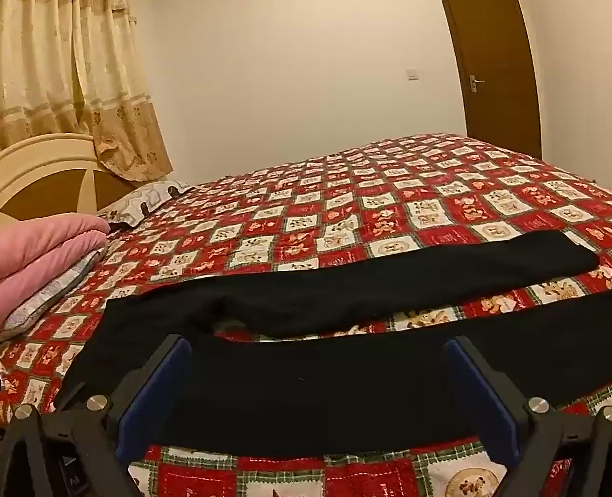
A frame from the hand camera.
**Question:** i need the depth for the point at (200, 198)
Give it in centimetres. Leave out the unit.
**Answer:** 128.8

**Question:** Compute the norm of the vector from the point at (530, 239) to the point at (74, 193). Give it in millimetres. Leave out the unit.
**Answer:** 1634

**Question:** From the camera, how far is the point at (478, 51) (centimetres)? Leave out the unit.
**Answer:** 193.8

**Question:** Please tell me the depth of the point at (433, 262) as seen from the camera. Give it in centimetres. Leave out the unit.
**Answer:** 41.3

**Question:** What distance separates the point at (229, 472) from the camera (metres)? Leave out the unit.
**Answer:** 0.222

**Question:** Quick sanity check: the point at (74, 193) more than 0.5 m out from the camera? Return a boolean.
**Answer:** True

